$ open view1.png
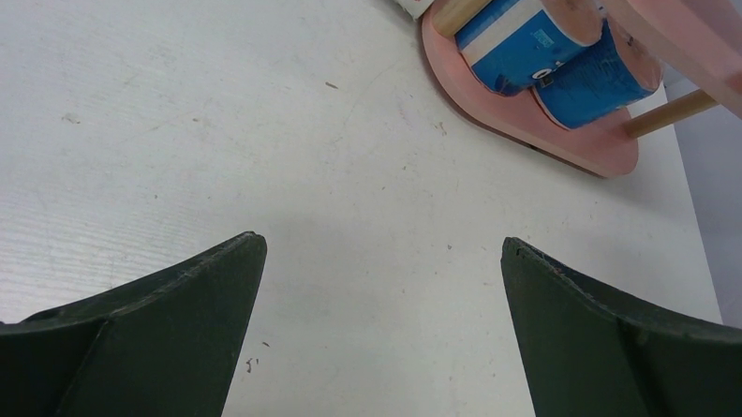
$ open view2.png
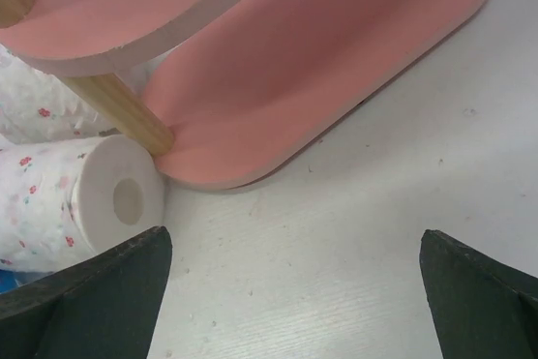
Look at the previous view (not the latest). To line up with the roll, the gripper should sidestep right.
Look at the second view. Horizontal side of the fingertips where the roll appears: left
